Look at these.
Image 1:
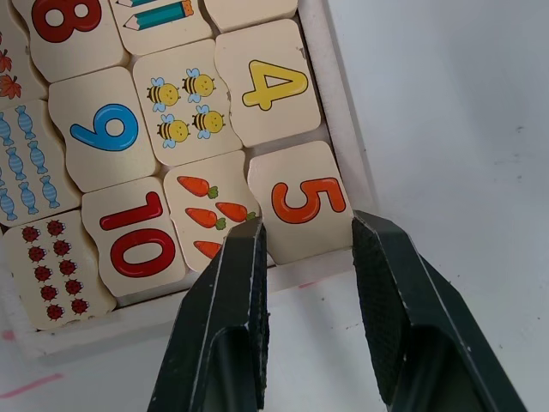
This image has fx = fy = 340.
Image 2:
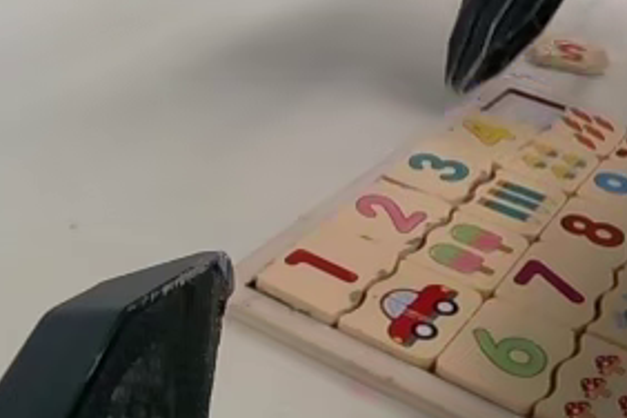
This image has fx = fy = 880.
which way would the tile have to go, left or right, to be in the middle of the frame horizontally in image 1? Right.
